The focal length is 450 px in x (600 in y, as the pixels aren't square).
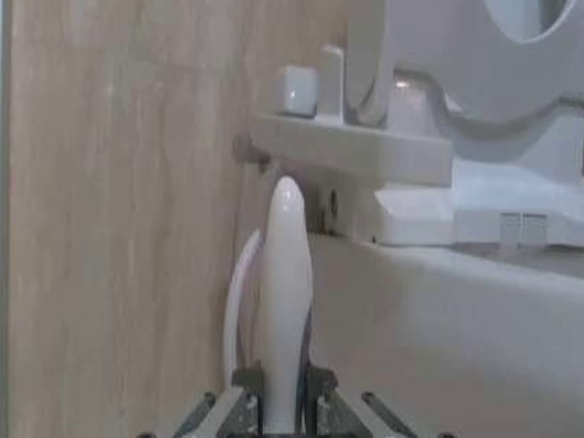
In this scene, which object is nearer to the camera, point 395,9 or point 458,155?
point 395,9

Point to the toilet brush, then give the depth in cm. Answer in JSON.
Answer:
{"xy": [285, 278], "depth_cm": 18.6}

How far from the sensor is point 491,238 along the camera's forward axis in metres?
0.552

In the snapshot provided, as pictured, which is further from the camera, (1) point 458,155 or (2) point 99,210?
(2) point 99,210

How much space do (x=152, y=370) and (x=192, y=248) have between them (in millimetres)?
173

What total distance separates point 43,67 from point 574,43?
2.477 ft

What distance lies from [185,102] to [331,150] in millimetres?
451

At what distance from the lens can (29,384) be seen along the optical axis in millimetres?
672

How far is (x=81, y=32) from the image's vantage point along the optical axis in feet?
2.311

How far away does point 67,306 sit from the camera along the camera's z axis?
700 millimetres

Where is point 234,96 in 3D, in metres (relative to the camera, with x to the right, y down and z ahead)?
(-0.105, -0.165, 0.805)

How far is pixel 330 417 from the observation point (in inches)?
6.45

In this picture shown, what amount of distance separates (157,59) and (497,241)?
0.557 metres

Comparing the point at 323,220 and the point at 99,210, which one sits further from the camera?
the point at 99,210

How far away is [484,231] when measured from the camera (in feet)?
1.798

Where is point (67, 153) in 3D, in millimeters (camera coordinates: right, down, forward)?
(-358, -79, 699)

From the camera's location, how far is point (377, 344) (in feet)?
1.410

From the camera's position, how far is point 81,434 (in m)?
0.703
